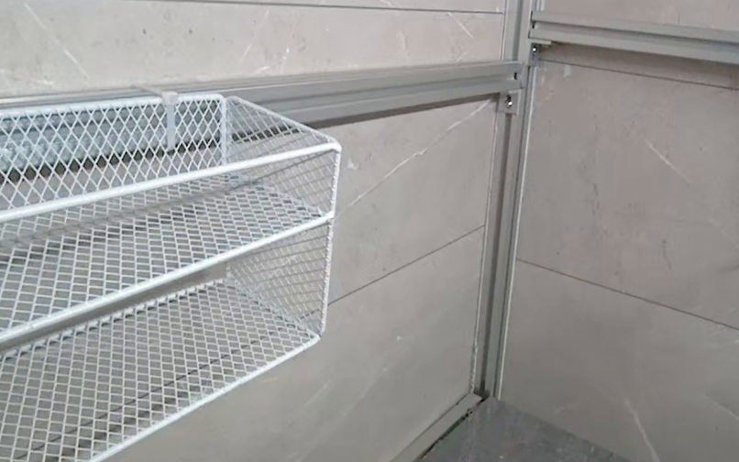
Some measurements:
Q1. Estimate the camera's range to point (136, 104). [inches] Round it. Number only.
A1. 15

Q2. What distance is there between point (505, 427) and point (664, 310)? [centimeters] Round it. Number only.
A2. 25

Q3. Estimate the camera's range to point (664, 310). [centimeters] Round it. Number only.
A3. 70

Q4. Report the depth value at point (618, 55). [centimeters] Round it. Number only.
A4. 67

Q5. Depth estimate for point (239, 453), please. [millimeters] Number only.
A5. 561

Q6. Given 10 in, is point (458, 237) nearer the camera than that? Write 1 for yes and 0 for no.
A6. 0

